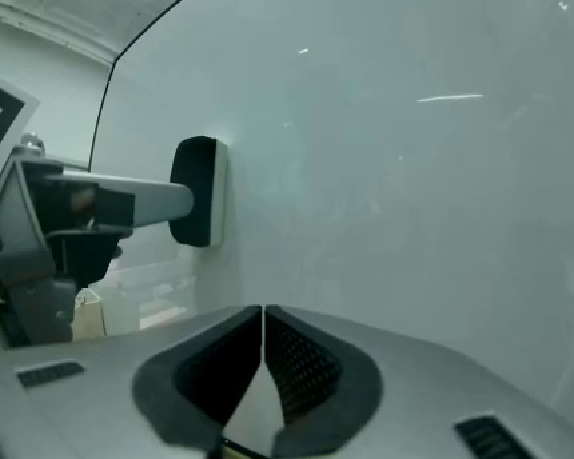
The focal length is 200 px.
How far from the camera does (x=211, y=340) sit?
0.226ft

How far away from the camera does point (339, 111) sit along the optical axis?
0.491 feet

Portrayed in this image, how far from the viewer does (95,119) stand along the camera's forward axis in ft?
3.876

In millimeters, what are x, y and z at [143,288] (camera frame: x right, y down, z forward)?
(-206, 93, 249)

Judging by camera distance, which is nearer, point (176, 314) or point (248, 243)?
point (248, 243)

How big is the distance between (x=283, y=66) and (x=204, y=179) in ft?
0.464

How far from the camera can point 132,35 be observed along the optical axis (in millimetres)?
994

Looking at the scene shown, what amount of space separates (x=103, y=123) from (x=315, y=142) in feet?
1.832

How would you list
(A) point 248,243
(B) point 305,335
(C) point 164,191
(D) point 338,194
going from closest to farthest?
(B) point 305,335, (C) point 164,191, (D) point 338,194, (A) point 248,243

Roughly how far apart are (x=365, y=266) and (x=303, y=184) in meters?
0.079

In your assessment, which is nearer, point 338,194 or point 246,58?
point 338,194

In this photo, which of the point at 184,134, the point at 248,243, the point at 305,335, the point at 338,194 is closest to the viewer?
the point at 305,335

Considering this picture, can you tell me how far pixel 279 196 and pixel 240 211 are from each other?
0.041 metres

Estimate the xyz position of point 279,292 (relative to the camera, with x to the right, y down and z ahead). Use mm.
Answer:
(-6, 54, 171)

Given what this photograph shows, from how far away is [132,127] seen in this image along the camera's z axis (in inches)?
10.80

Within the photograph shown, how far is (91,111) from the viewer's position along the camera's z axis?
1.125m

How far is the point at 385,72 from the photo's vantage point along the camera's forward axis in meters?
0.134

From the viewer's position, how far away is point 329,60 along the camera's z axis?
0.150 metres

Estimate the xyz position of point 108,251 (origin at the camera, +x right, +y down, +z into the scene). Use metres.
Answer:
(-0.134, 0.021, 0.120)

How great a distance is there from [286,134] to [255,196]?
6.3cm

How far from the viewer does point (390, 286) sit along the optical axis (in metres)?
0.140

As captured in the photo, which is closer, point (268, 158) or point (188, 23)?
point (268, 158)

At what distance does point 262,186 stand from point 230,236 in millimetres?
58
